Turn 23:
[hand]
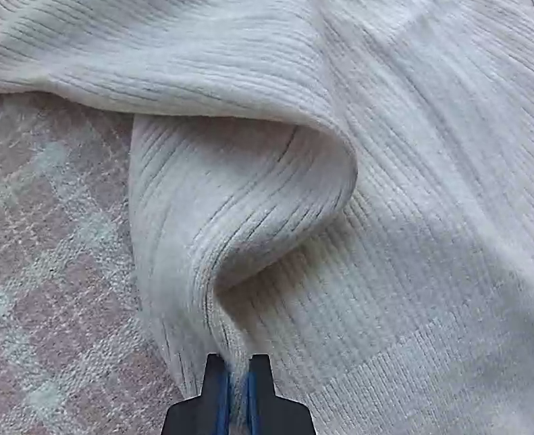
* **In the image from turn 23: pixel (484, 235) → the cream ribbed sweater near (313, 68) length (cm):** 8.8
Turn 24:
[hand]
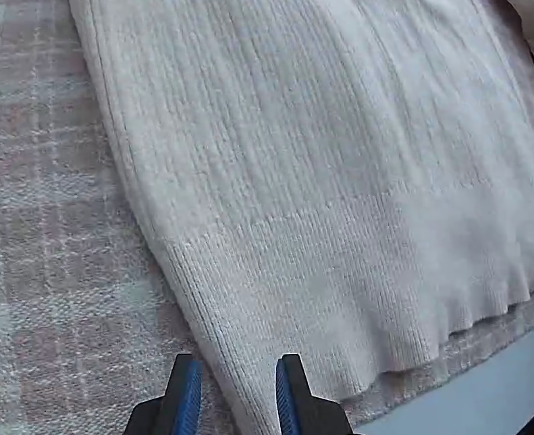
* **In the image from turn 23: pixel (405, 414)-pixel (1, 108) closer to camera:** pixel (405, 414)
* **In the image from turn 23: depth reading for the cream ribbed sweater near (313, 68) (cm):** 13.1
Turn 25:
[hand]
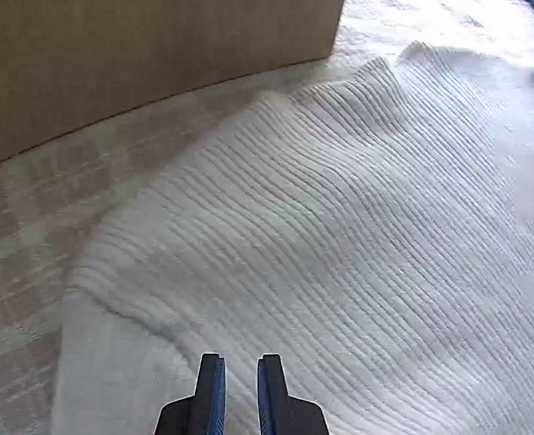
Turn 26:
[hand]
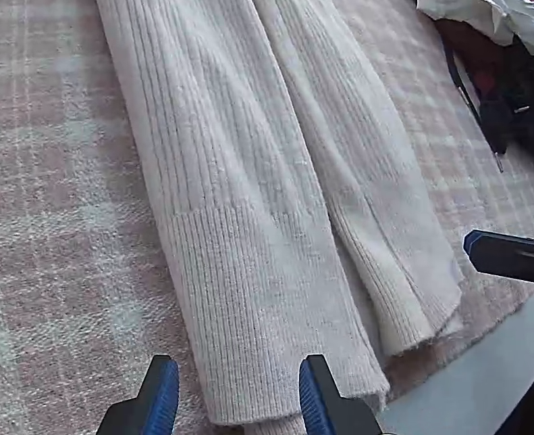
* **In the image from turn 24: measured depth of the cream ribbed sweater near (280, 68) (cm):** 16.6
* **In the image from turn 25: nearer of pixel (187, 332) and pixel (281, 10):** pixel (187, 332)
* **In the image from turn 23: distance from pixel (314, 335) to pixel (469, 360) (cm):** 5.9
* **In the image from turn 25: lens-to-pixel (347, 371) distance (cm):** 14.5
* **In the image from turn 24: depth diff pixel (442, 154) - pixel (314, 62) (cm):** 3.2
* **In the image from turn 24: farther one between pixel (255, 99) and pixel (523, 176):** pixel (523, 176)
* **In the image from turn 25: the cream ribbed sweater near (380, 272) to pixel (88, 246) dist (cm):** 11.9
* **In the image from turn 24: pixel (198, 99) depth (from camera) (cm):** 14.4
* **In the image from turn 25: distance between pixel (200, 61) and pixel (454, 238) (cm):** 15.2
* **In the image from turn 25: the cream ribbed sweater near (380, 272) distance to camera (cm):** 16.8
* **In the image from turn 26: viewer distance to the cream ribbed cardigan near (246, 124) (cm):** 17.3
